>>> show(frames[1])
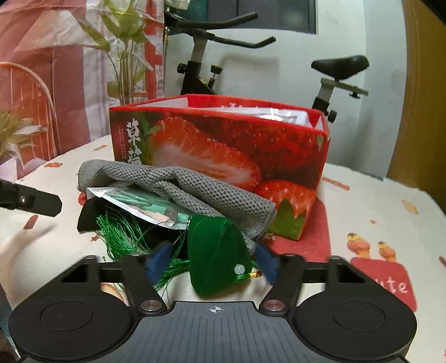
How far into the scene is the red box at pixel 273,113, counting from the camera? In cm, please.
The estimated depth of the red box at pixel 273,113 from the camera is 35.1 centimeters.
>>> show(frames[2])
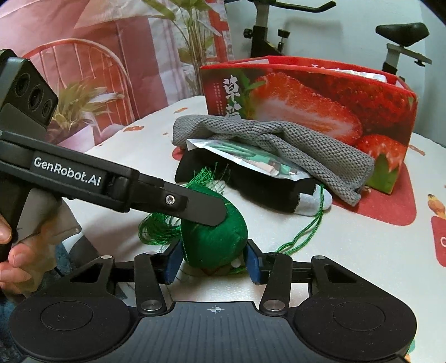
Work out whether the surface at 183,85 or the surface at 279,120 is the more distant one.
Ranking the surface at 183,85 and the surface at 279,120 by depth, the farther comes out as the surface at 183,85.
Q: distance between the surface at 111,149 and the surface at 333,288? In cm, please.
As the crow flies, the surface at 111,149 to the surface at 333,288 is 46.5 centimeters.
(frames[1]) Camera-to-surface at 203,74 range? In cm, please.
The depth of the surface at 203,74 is 107.5 centimeters.
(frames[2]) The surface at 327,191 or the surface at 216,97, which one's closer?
Of the surface at 327,191 and the surface at 216,97, the one nearer the lens is the surface at 327,191.
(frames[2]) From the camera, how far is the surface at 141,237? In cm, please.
By my estimate, the surface at 141,237 is 20.4 centimeters from the camera.
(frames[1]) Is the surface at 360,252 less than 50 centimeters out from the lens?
yes
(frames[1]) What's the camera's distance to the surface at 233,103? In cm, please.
The camera depth at the surface at 233,103 is 40.5 centimeters.
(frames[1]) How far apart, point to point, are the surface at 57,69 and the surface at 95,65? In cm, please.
The surface at 57,69 and the surface at 95,65 sit about 14.0 centimeters from each other.
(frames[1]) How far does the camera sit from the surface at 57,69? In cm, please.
Looking through the camera, the surface at 57,69 is about 35.5 centimeters away.
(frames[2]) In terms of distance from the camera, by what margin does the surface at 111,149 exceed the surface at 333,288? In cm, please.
From the camera, the surface at 111,149 is more distant than the surface at 333,288 by 35.2 centimeters.
